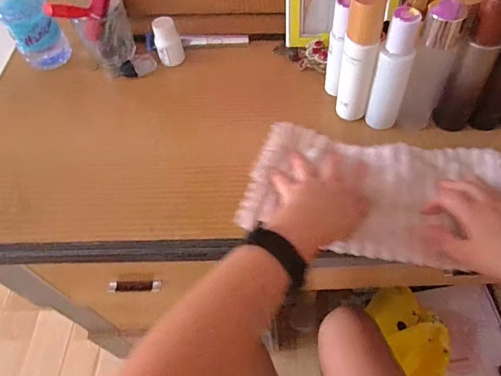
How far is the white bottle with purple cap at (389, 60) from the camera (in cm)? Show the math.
Edges: (408, 6), (378, 130)
Real size ≈ 15.4 cm
Size in pixels = √((408 − 378)² + (130 − 6)²) = 128 px
Focal length ≈ 420 px
Distance from the camera = focal length × real size / size in pixels = 420 × 15.4 / 128 = 50.5 cm
